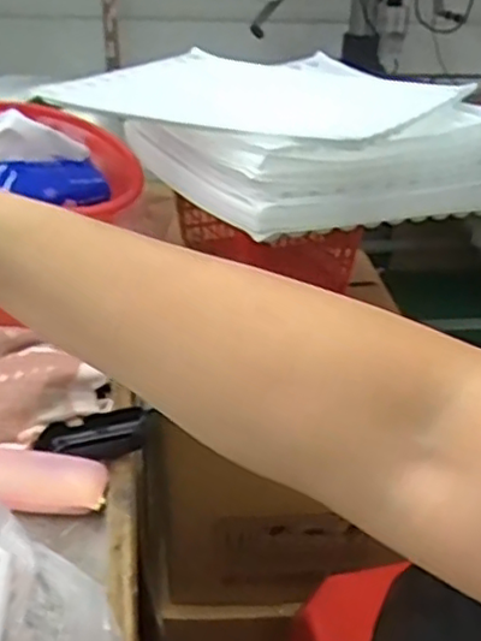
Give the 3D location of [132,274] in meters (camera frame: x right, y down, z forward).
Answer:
(-0.043, -0.018, 0.309)

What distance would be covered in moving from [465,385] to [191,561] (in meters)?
0.767

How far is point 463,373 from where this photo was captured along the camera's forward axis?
0.278 m

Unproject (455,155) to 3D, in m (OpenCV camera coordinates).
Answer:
(0.212, -0.161, 0.744)

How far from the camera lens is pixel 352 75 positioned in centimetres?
93.9

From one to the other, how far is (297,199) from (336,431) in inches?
17.47

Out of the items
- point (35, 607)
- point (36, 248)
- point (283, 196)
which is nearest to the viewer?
point (36, 248)

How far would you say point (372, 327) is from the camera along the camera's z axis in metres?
0.295

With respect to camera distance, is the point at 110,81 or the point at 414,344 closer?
the point at 414,344

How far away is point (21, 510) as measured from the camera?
658 mm

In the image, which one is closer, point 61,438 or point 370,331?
point 370,331

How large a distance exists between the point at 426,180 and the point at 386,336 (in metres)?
0.489

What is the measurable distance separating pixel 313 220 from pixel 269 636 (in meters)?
0.577

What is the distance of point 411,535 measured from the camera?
277 millimetres

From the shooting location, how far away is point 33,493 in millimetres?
665

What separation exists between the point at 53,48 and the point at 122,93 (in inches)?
47.68

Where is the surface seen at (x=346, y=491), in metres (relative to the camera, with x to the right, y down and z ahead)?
(0.041, 0.066, 0.288)

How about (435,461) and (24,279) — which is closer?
(435,461)

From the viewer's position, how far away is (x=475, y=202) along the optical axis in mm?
772

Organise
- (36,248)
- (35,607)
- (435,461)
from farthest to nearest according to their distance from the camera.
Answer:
(35,607), (36,248), (435,461)

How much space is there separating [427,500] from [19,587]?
0.422 m

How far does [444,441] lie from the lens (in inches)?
10.57

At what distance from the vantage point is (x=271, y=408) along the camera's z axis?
0.288 meters
